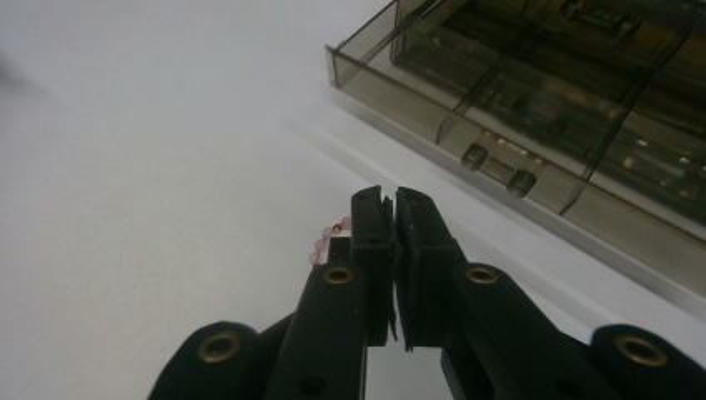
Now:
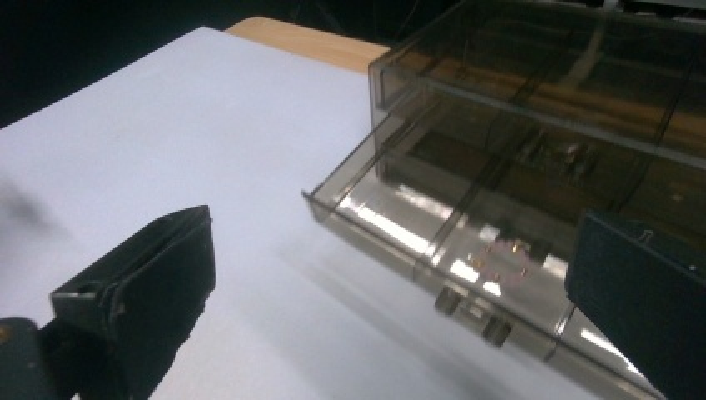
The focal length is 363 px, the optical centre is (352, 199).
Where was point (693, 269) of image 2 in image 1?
on the gripper
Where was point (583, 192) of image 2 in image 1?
[619, 57]
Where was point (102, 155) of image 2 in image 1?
[78, 17]
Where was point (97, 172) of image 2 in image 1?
[74, 34]
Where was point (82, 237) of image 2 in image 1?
[64, 97]
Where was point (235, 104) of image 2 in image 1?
out of view
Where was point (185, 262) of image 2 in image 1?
on the gripper
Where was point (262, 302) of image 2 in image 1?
[271, 167]
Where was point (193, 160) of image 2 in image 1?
[188, 31]
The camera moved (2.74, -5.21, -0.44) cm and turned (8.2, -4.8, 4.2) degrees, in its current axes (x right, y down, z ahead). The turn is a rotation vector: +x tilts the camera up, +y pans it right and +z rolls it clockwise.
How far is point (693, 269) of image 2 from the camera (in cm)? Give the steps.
Match in image 1: it moves with the camera, so can't triangulate
Depth by eye ≈ 6.3 cm
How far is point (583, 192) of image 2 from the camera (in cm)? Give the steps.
Match in image 1: (619, 57)
Lens distortion: small
With the camera's turn undone = (619, 57) rotated by (-8.2, 4.8, -4.2) degrees = (644, 87)
Shift in y = 87 − 192 = -105 px
Pixels from centre = 87 − 199 = -112 px
Depth = (focal length × move down − pixels from centre × move ahead) / shift = (363 × (-5.21) − (-112) × (-0.44)) / (-105) = (-1891.23 − 49.28) / (-105) = -1940.51 / (-105) = 18.5 cm
